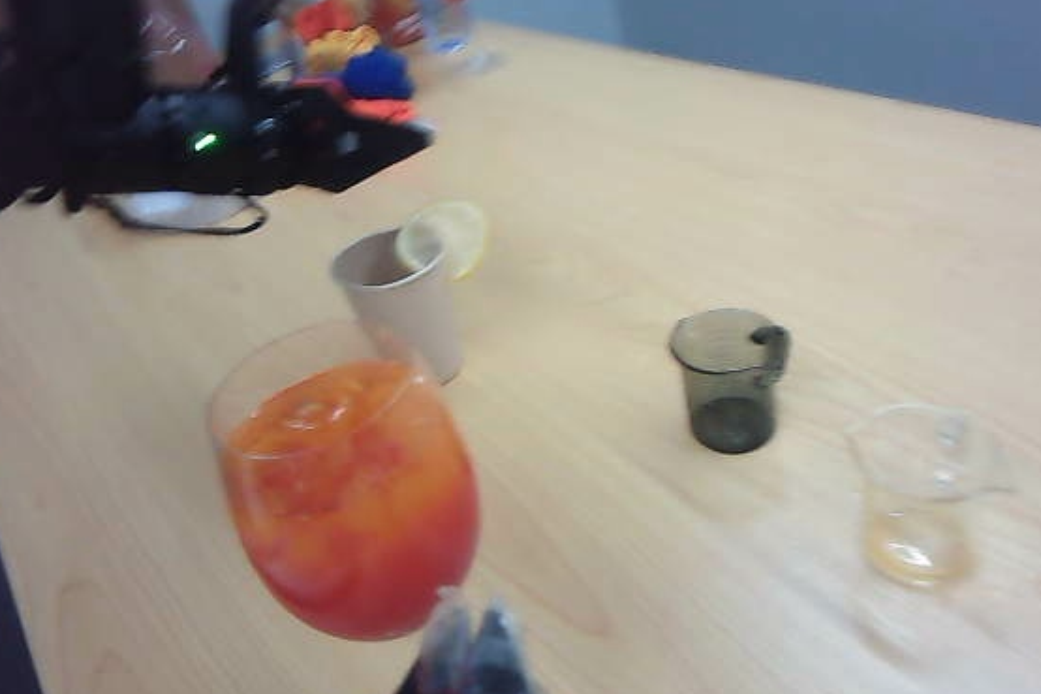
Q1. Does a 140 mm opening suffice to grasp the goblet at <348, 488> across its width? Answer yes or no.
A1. yes

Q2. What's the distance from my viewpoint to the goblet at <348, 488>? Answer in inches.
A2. 9.5 in from the camera.

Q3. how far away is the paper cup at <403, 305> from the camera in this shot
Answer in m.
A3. Depth: 0.520 m.

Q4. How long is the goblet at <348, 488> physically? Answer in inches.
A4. Around 4.0 in long.

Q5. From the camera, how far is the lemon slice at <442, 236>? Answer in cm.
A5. 54.6 cm or so.

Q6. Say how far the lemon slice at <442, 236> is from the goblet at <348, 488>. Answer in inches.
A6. Somewhere around 12.5 in.

